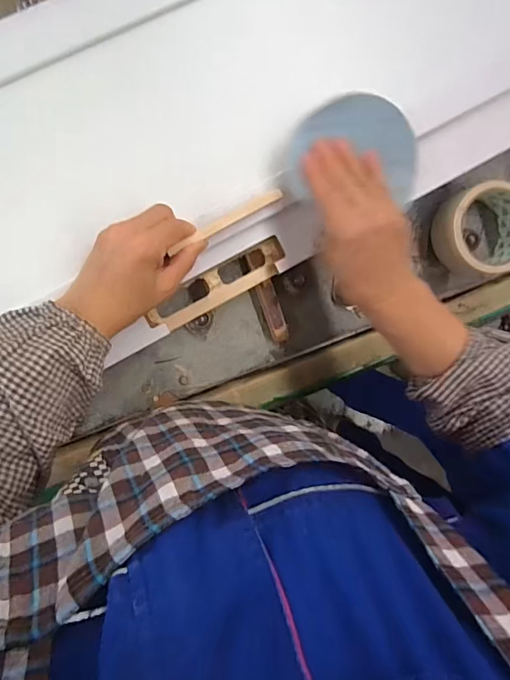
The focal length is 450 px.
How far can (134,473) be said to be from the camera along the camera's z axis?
0.834 feet

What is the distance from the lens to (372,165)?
0.38m

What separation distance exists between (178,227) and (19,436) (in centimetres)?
19.0

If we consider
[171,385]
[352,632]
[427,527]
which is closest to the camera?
[352,632]

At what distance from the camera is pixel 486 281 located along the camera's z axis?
53.2cm

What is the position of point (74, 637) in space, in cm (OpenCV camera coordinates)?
(-7.9, 12.8, 19.7)

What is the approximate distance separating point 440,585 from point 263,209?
30.1 centimetres

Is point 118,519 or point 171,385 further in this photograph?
point 171,385

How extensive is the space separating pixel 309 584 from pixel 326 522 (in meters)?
0.04

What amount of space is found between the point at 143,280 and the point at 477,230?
0.39 m

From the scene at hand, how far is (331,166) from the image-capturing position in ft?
1.22

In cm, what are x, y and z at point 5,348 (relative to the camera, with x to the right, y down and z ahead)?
(-16.6, 0.5, 28.6)

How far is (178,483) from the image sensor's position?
0.24 m

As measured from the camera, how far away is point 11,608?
197 mm

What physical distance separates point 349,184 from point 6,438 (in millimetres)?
318

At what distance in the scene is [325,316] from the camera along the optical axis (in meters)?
0.49

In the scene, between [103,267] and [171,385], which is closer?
[103,267]

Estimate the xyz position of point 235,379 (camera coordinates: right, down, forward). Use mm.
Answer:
(-23, 40, 484)

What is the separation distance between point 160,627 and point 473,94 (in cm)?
51.8

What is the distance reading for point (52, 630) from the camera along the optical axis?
189mm

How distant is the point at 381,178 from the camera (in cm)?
37.6

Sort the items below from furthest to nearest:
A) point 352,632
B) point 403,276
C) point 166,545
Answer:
point 403,276 > point 166,545 > point 352,632
